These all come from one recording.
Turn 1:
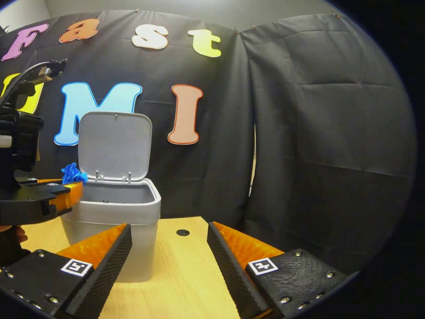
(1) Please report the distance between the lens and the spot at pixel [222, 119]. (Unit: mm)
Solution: roughly 806 mm
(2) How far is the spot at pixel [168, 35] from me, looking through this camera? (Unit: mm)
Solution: roughly 608 mm
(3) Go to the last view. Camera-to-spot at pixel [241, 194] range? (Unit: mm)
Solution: roughly 856 mm
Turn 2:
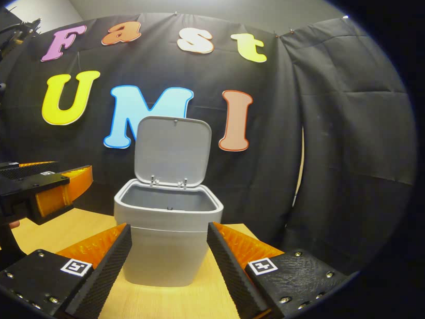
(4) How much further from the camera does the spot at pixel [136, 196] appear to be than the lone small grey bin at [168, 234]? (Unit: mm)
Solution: roughly 151 mm
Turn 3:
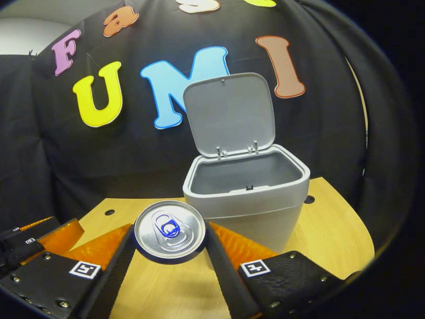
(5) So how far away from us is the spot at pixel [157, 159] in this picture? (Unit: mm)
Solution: roughly 652 mm
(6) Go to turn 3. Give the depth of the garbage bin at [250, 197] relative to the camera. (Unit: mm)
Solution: roughly 232 mm
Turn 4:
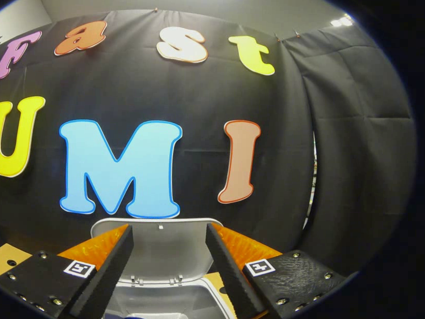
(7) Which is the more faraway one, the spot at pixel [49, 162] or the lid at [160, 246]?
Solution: the spot at pixel [49, 162]
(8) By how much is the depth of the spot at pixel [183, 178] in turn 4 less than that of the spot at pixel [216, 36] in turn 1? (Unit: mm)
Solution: 305 mm
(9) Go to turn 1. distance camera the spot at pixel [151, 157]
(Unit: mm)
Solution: roughly 647 mm
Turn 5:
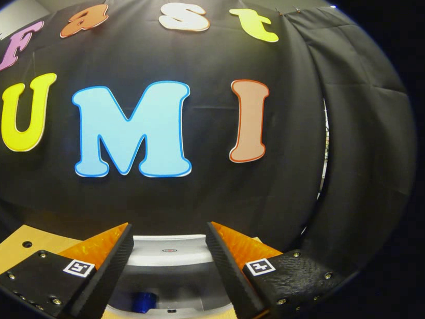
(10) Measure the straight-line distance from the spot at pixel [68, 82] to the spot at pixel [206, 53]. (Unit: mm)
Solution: roughly 446 mm
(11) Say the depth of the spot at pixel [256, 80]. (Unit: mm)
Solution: roughly 488 mm
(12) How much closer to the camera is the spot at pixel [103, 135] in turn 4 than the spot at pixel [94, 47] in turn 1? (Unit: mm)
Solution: 85 mm
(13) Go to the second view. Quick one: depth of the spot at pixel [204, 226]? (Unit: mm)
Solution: roughly 270 mm
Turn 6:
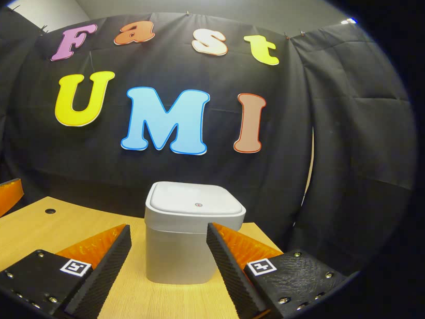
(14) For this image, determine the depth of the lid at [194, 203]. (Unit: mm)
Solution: roughly 314 mm
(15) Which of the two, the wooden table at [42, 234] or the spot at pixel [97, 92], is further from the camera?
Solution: the spot at pixel [97, 92]
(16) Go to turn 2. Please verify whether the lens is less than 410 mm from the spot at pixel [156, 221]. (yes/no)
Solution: yes
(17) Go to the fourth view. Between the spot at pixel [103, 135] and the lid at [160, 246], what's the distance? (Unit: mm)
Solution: roughly 329 mm
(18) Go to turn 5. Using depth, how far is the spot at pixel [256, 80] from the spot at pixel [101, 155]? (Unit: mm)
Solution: roughly 560 mm
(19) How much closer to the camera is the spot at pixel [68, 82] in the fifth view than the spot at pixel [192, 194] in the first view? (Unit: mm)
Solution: 514 mm
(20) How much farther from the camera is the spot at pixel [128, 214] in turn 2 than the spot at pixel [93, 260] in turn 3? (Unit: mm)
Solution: 172 mm
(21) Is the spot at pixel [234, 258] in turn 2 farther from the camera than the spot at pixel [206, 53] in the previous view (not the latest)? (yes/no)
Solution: no
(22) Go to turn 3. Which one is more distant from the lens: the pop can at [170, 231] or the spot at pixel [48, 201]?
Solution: the spot at pixel [48, 201]
